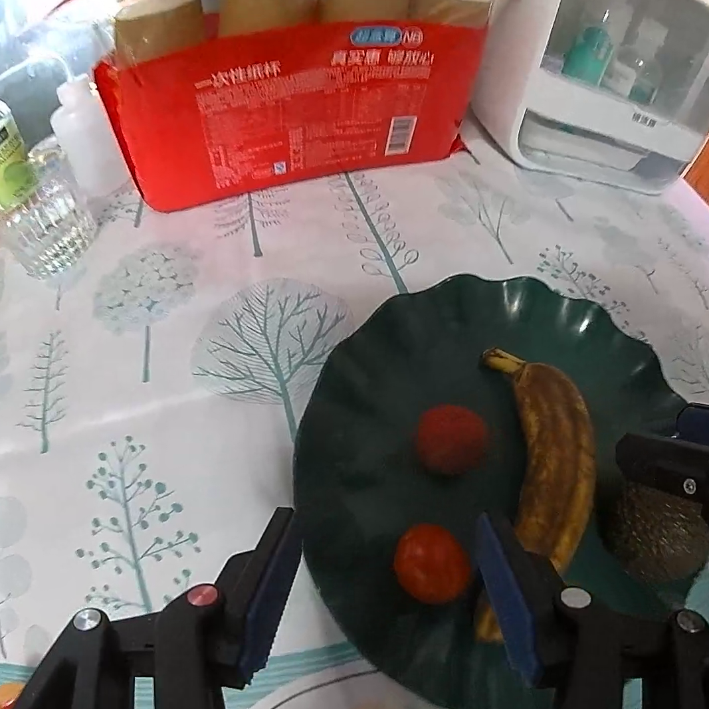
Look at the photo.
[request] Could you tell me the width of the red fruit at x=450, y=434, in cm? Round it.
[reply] Probably around 3 centimeters.
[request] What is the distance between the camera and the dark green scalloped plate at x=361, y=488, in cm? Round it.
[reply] About 19 centimeters from the camera.
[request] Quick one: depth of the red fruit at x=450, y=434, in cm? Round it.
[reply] Its depth is about 19 centimeters.
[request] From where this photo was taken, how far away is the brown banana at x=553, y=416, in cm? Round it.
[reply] Roughly 19 centimeters from the viewpoint.
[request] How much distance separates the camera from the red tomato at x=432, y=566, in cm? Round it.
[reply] Its depth is about 16 centimeters.
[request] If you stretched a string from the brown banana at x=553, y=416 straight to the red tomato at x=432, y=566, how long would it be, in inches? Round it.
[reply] Best guess: 4 inches.
